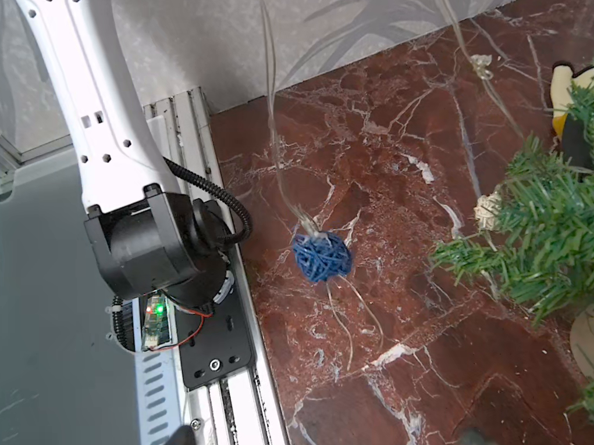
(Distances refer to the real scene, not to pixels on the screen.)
**Question:** Give an estimate of the distance between pixel x=559, y=437 and pixel x=112, y=130. Say it as you would aloud.
**Answer:** sixteen inches

**Question:** How much distance lies between pixel x=199, y=294 and pixel x=345, y=84, point to point? Say it as you would aloud.
**Answer:** fourteen inches

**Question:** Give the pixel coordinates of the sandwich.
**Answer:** not in view

**Question:** Work out how far pixel x=350, y=235 is from the red marble worktop seen at x=382, y=140. Say it as you would aloud.
**Answer:** five inches

